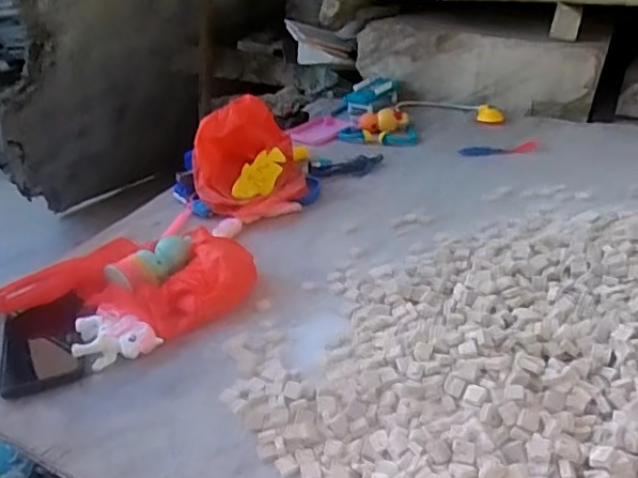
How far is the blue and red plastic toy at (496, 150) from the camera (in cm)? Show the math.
Edge pixels: (459, 153), (537, 145)
Physical size ≈ 13.0 cm
Size in the image = √((537 - 459)² + (153 - 145)²) = 78 px
Focal length ≈ 610 px
Depth = focal length × physical size / size in the image = 610 × 13.0 / 78 = 101.7 cm
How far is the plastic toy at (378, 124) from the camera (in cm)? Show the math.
Edge pixels: (338, 135), (418, 135)
Physical size ≈ 14.6 cm
Size in the image = 418 - 338 = 80 px
Depth = focal length × physical size / size in the image = 610 × 14.6 / 80 = 111.3 cm
